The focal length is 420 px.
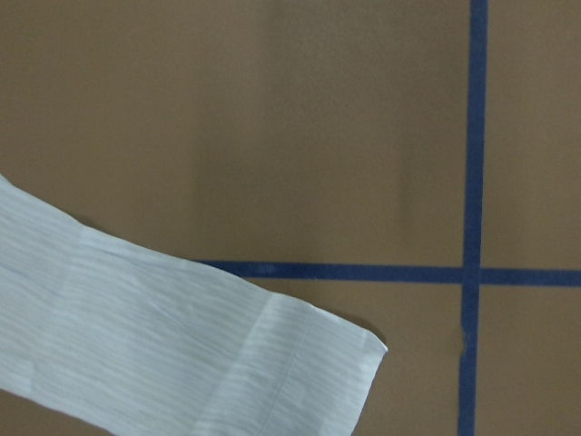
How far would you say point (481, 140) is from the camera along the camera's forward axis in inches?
9.57

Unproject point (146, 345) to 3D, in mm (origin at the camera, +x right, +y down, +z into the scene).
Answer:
(-91, 81, 262)

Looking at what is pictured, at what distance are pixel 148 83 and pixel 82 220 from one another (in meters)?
0.096

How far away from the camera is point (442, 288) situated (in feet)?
0.814

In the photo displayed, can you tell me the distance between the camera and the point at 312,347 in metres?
0.252

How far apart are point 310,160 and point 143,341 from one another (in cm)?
15.3

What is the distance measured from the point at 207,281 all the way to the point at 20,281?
12.4 centimetres

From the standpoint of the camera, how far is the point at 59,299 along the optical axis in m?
0.268

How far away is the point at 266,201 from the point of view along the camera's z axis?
0.255m

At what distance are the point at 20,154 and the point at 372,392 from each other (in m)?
0.266

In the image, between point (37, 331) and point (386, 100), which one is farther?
point (37, 331)

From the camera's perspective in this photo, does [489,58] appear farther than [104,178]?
No

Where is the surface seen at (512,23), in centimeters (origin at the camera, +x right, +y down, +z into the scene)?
(12.7, -11.1, 24.0)

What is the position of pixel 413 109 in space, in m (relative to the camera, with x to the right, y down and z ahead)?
(0.071, -0.063, 0.246)

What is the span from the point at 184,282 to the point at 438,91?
19.0 cm

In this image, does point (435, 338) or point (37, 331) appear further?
point (37, 331)

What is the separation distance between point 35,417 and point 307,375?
0.597 ft

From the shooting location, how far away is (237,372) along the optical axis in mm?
256

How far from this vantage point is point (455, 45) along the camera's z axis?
0.243 metres

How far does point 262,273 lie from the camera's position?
10.13 inches

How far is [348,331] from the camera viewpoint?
0.249 m
